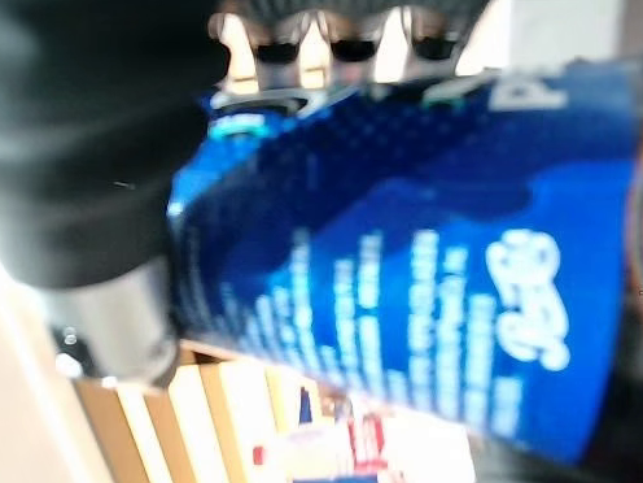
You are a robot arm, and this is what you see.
Order the point at (454, 70) and the point at (353, 140) by distance to the camera: which is closest? The point at (353, 140).
Order the point at (581, 235) and the point at (410, 77) by distance to the camera: which is closest? The point at (581, 235).
Depth reading at the point at (341, 359)? A rough figure will do. Roughly 4 in.
